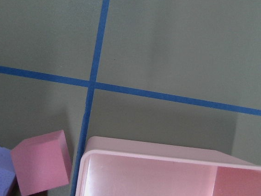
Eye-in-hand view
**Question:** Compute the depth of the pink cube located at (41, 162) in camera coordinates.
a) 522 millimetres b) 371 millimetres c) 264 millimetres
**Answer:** c

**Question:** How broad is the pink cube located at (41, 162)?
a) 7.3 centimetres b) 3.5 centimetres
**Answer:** a

